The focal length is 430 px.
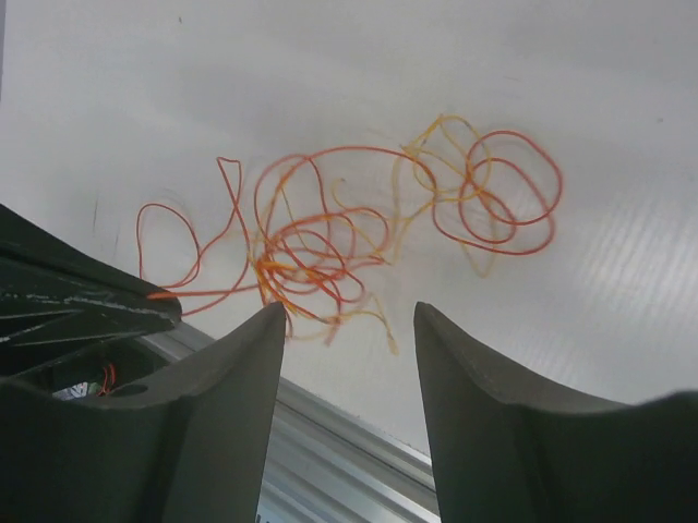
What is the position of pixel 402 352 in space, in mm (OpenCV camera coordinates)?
(35, 70, 326)

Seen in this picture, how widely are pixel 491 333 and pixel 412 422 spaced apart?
9.3 centimetres

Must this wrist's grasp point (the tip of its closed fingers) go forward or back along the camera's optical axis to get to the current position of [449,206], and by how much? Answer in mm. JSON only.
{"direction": "forward", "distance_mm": 154}

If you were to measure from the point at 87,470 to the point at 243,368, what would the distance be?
0.050 meters

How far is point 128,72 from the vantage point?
420mm

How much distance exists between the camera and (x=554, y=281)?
280 millimetres

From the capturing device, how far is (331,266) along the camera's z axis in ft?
1.130

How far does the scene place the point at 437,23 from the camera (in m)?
0.298

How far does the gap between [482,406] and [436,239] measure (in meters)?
0.241

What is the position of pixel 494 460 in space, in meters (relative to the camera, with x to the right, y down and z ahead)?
(0.022, 0.032, 0.068)

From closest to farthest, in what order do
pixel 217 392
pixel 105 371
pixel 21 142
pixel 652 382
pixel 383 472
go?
1. pixel 217 392
2. pixel 652 382
3. pixel 383 472
4. pixel 105 371
5. pixel 21 142

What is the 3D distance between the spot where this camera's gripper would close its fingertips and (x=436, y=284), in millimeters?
172

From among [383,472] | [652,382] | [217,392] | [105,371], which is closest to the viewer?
[217,392]

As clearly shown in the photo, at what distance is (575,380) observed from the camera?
27.9 centimetres

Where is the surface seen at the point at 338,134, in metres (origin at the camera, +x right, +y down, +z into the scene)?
(-0.014, -0.097, 0.333)

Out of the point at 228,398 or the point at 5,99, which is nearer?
the point at 228,398

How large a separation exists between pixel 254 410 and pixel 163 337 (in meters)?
0.372

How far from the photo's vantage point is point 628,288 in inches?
10.36

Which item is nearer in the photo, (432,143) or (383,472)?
(432,143)

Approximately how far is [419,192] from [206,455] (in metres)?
0.262

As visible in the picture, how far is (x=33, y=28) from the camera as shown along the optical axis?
0.473m

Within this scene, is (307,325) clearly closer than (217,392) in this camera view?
No

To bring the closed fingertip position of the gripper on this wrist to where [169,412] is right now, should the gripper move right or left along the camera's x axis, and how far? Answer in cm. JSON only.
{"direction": "left", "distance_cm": 2.5}

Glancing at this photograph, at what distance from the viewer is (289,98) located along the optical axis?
34.8 centimetres

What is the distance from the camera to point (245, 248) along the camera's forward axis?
378 millimetres

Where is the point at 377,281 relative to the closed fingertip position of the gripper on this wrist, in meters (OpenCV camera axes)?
(0.018, -0.001, 0.180)

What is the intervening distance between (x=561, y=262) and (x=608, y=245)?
28 mm
